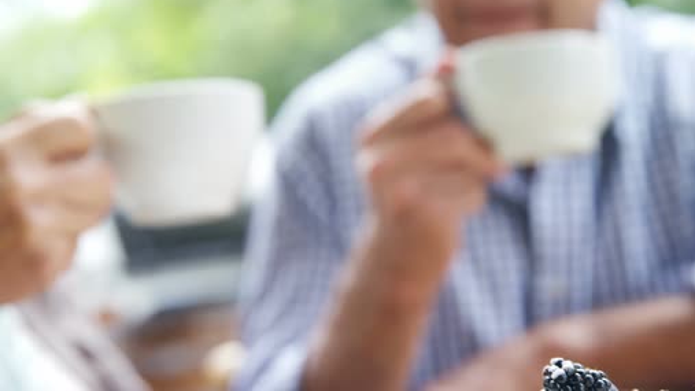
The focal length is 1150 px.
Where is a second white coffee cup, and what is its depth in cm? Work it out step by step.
Location: (181, 148)
Opposite edges: (117, 185), (263, 100)
Apparent size = sqrt((263 - 117)**2 + (185 - 100)**2) = 169 px
True size ~ 9.5 cm
Depth = focal length * true size / apparent size = 1150 * 9.5 / 169 = 64.6 cm
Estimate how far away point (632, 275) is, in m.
0.891
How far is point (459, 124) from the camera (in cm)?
70.7
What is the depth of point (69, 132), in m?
0.604
